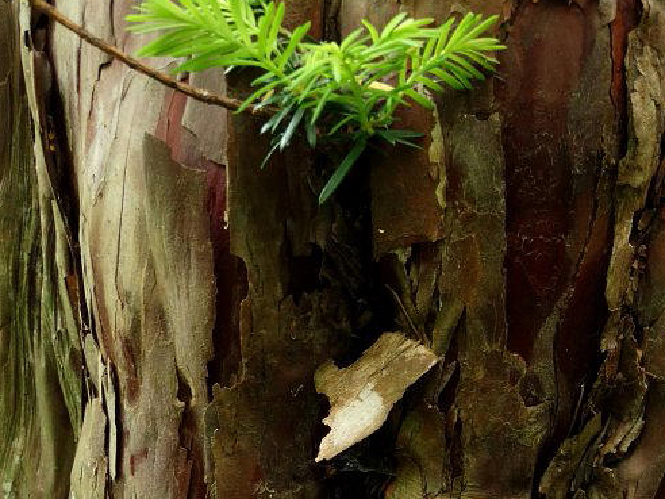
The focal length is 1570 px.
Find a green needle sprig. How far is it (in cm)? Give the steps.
Position in the image: (303, 62)
Edge pixels: (133, 10), (469, 88)
Span in pixels = √((469 − 133)² + (88 − 10)²) = 345 px
Physical span ≈ 9.5 cm
Distance from the camera = focal length × physical span ÷ span in pixels = 1570 × 9.5 ÷ 345 = 43.2 cm
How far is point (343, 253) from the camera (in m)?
0.497
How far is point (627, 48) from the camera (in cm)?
47.6
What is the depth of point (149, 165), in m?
0.486
